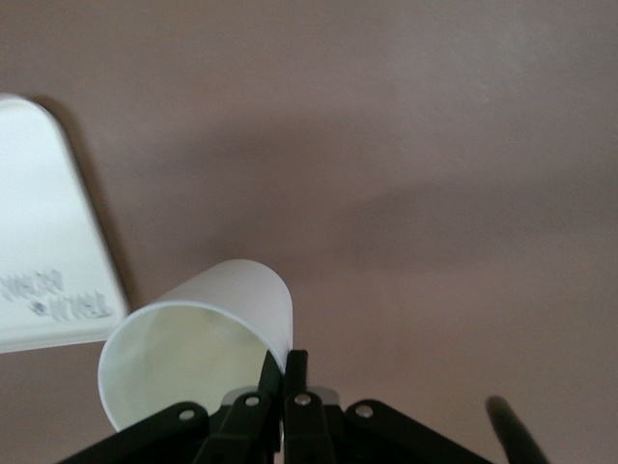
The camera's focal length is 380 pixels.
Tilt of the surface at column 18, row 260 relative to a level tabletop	3°
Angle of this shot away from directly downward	19°
